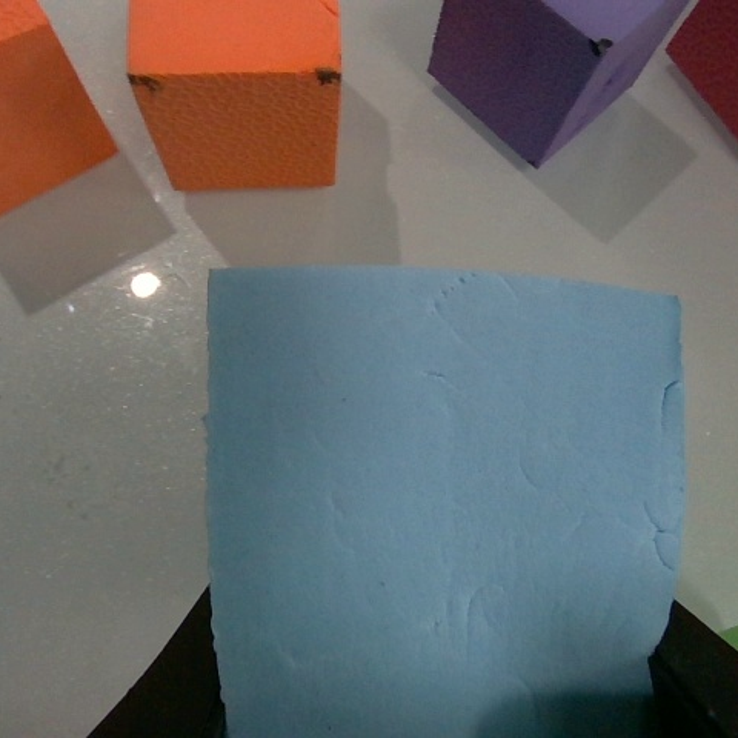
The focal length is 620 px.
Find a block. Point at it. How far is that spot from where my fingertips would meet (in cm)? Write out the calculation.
Where the fingertips would meet: pixel (394, 507), depth ≈ 10.2 cm
Block: pixel (234, 77), depth ≈ 16.9 cm
Forward = object depth - fingertip depth = 16.9 - 10.2 = 6.7 cm
Right of the fingertips ≈ -3.8 cm
Down from the fingertips ≈ -10.4 cm
Straight-line distance = sqrt(forward^2 + right^2 + down^2) = sqrt(6.7^2 + (-3.8)^2 + (-10.4)^2) = 12.9 cm
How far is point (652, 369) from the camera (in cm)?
7.1
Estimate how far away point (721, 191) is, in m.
0.240
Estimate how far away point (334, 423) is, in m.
0.066
